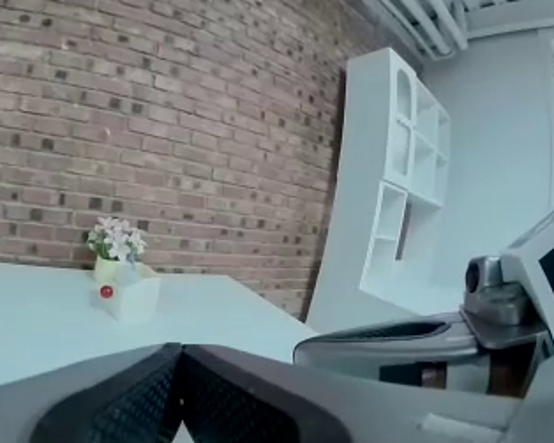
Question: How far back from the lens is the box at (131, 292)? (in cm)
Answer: approx. 49.6 centimeters

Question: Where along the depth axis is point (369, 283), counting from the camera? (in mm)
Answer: approx. 1381 millimeters

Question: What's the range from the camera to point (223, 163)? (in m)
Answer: approx. 1.020 meters

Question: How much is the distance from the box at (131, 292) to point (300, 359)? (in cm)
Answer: approx. 46.4 centimeters

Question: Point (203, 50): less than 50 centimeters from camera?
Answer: no

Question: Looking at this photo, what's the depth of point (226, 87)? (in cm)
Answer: approx. 98.3 centimeters

